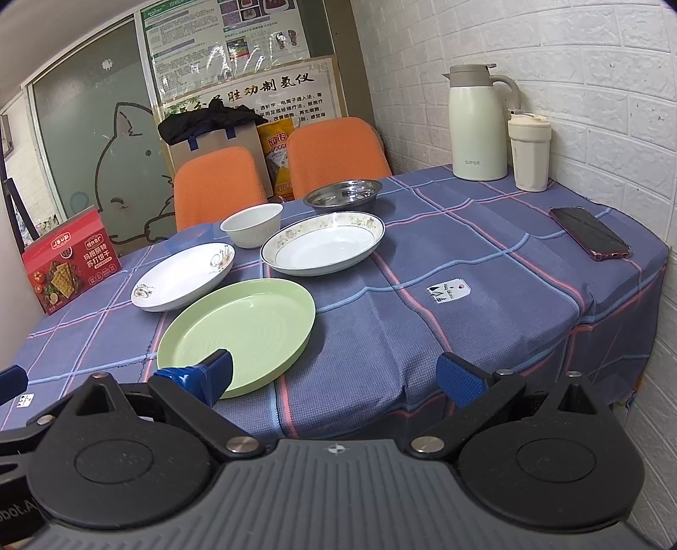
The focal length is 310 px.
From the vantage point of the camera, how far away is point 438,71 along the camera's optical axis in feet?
2.514

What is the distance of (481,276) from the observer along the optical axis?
324 millimetres

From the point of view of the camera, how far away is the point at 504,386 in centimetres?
7.7

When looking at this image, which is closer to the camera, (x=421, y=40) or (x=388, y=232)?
(x=388, y=232)

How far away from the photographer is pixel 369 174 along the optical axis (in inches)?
43.84

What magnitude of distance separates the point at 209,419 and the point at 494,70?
0.789m

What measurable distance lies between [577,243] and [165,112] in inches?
65.11

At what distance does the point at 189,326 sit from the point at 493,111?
652 mm

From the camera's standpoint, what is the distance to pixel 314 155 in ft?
3.540

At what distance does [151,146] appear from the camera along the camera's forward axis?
4.321 ft

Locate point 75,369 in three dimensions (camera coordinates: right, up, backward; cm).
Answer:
(-35.9, -12.9, -30.5)

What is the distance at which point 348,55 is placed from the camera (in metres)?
1.270

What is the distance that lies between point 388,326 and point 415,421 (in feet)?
0.291

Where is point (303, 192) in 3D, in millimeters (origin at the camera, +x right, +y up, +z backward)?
(-126, 292, -1087)

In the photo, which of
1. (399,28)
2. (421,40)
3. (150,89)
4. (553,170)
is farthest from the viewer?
(150,89)

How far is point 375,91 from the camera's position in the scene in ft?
4.268

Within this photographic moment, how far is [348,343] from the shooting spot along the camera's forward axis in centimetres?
27.9

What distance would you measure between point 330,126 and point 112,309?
0.951 metres

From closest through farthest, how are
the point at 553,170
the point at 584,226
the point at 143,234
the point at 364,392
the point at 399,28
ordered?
the point at 364,392 → the point at 584,226 → the point at 553,170 → the point at 399,28 → the point at 143,234

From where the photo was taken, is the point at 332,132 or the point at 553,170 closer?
the point at 553,170

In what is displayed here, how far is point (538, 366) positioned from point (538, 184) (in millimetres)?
406

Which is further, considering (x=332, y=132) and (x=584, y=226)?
(x=332, y=132)

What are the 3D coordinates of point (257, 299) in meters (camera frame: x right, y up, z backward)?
(-0.097, -0.029, -0.368)
